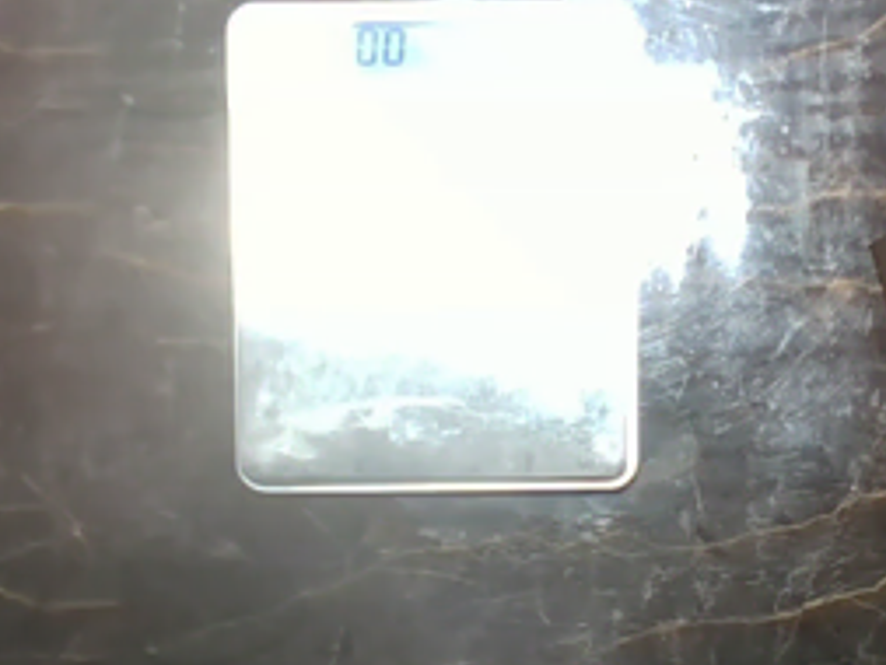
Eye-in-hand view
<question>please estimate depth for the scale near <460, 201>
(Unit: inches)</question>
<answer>~16.2 inches</answer>
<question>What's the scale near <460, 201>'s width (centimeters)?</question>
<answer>~11.1 centimeters</answer>
